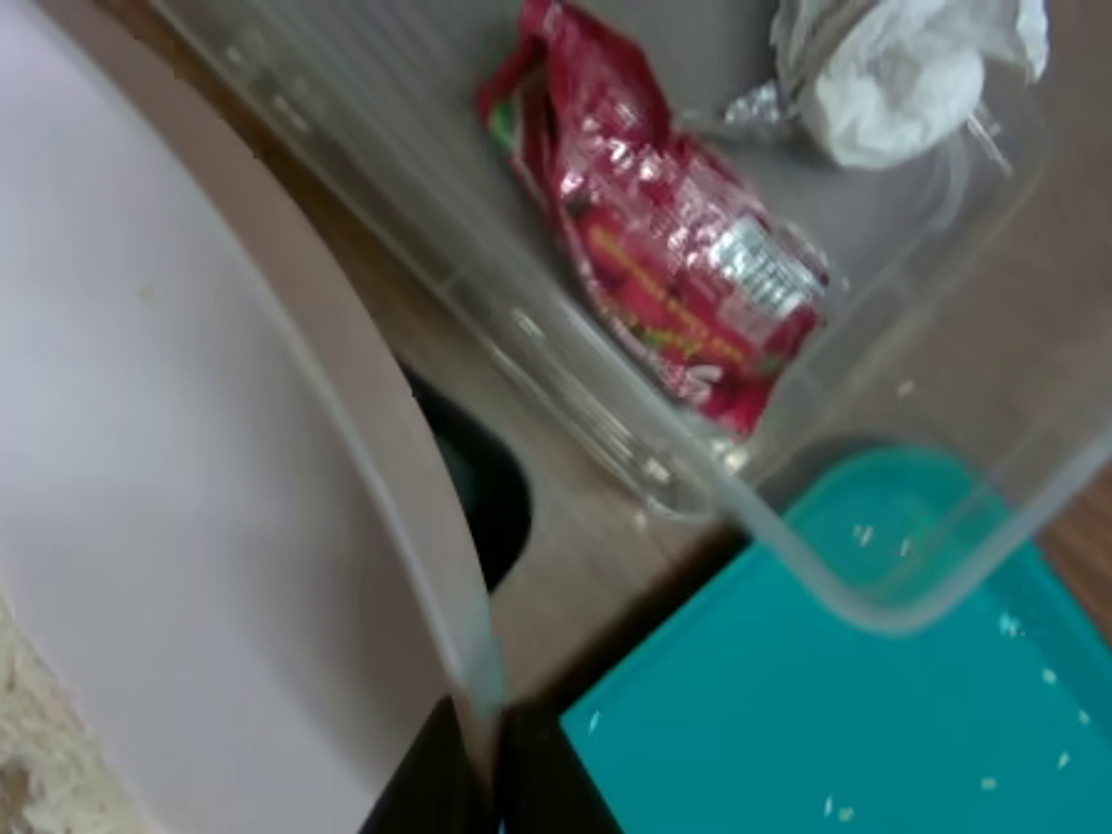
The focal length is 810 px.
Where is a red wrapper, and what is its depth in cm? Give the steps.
Location: (676, 237)
Edges: (510, 56), (783, 371)
Size in pixels = sqrt((783 - 510)**2 + (371 - 56)**2) = 417 px
True size ~ 12.1 cm
Distance = focal length * true size / size in pixels = 810 * 12.1 / 417 = 23.5 cm
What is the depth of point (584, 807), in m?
0.066
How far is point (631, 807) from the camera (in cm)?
28.0
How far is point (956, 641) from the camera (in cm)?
29.6
